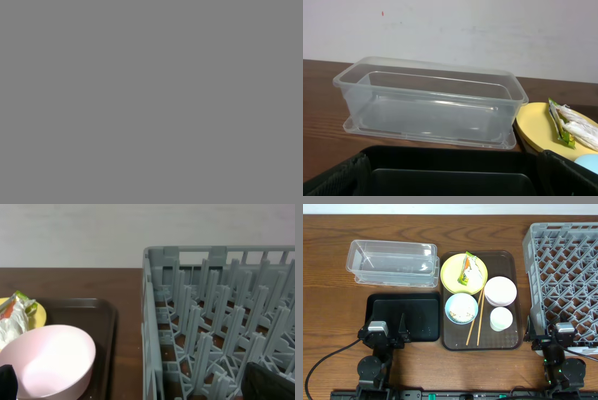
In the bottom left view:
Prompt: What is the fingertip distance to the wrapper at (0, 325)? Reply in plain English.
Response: Measured at the fingertips, my distance to the wrapper at (0, 325) is 316 mm.

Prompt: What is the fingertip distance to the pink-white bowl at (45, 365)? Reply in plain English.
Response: Measured at the fingertips, my distance to the pink-white bowl at (45, 365) is 244 mm.

